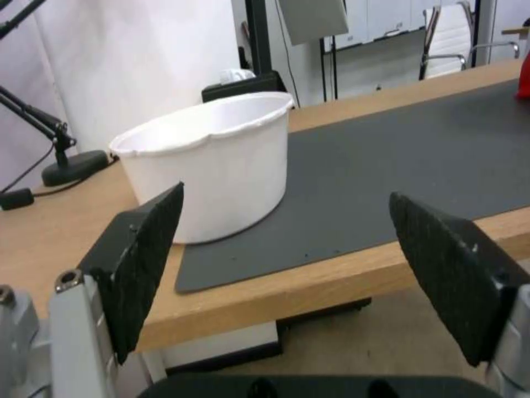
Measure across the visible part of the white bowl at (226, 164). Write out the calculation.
True size ~ 18.0 cm
Endpoints: (136, 195), (286, 145)
Size in pixels = sqrt((286 - 136)**2 + (195 - 145)**2) = 158 px
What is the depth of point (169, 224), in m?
0.114
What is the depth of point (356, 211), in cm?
30.4
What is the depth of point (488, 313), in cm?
7.4
